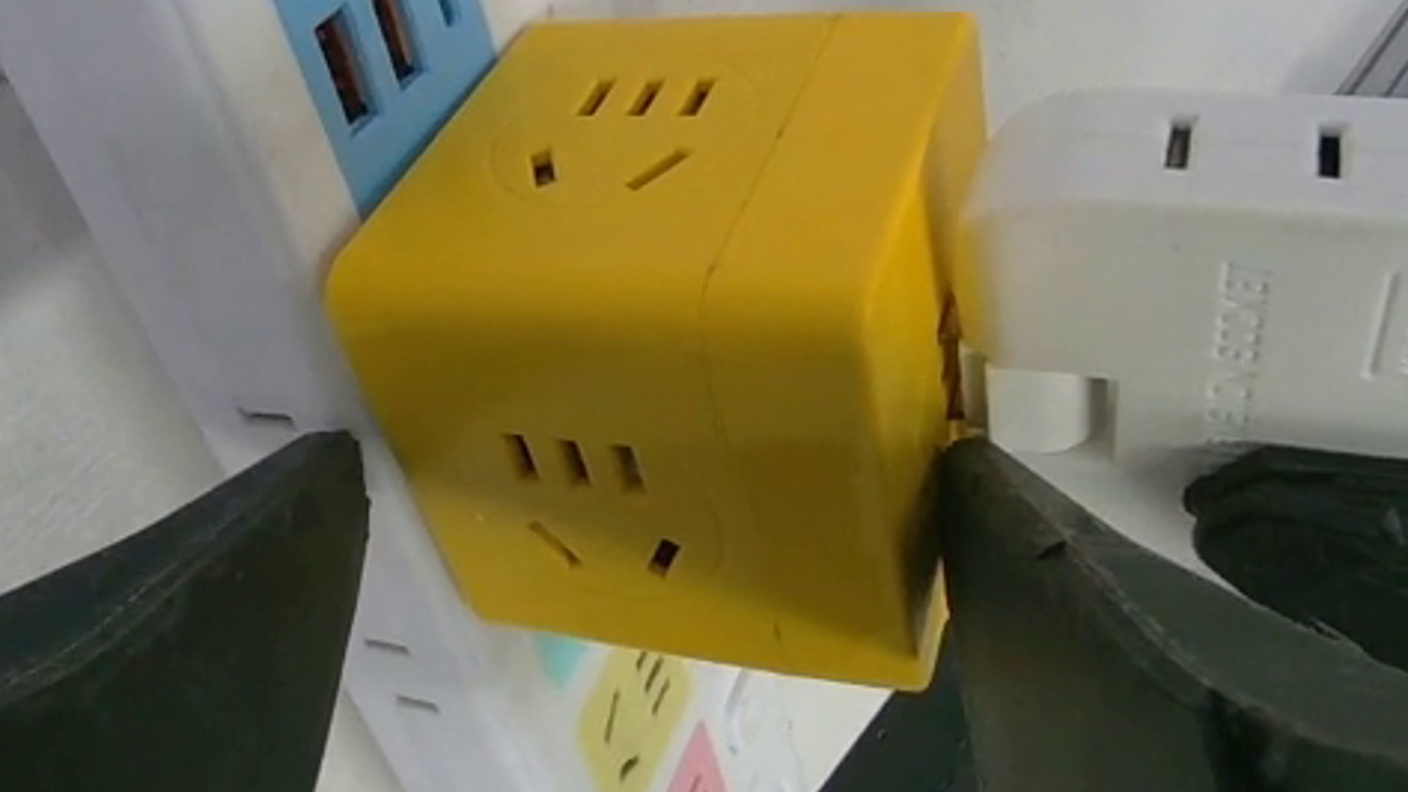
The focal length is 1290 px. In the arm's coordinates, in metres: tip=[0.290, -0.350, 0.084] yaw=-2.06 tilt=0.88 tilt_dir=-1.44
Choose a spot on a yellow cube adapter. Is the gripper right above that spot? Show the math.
Yellow cube adapter: pixel (638, 290)
Spot straight below the gripper: (645, 460)
Gap right in the image: about -0.011 m
Gap up in the image: about 0.028 m
Image right, in the arm's axes = (cos(yaw), sin(yaw)) = (cos(-2.06), sin(-2.06)) = (-0.470, -0.883)
Image up, in the arm's axes = (-sin(yaw), cos(yaw)) = (0.883, -0.470)
Move = gap right * image right + gap up * image up = -0.011 * (-0.470, -0.883) + 0.028 * (0.883, -0.470) = (0.030, -0.003) m
New position = tip + move = (0.290, -0.350) + (0.030, -0.003) = (0.320, -0.353) m
Length of the move = sqrt(0.030^2 + (-0.003)^2) = 0.030 m
Lined up (within 0.02 m)? 0.030 >= 0.02, so no
